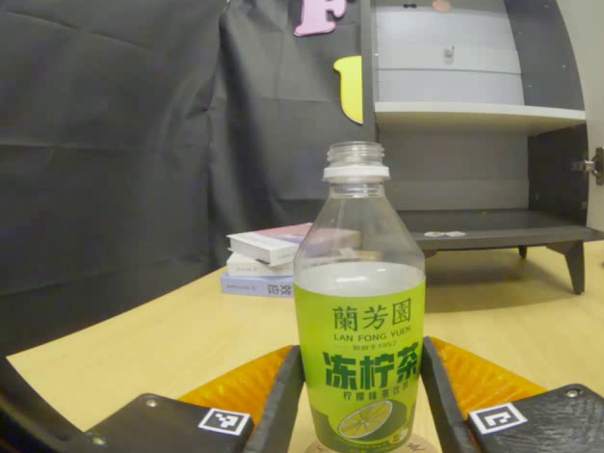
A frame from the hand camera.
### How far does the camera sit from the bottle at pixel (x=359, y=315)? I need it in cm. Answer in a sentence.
The z-distance from the camera to the bottle at pixel (x=359, y=315) is 11.2 centimetres.

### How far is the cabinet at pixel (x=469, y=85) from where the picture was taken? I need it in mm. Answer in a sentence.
Seen from the camera, the cabinet at pixel (x=469, y=85) lies at a depth of 563 millimetres.

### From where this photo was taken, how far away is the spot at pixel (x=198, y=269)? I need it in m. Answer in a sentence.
The distance from the camera to the spot at pixel (x=198, y=269) is 1.075 metres.

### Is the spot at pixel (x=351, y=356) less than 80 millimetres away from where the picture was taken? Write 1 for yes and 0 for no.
0

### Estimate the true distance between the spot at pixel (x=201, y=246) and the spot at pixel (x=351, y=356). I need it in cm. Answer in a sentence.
The spot at pixel (x=351, y=356) lies at a distance from the spot at pixel (x=201, y=246) of about 103.7 centimetres.

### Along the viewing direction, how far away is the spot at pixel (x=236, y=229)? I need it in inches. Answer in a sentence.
Along the camera's viewing axis, the spot at pixel (x=236, y=229) is 45.0 inches out.

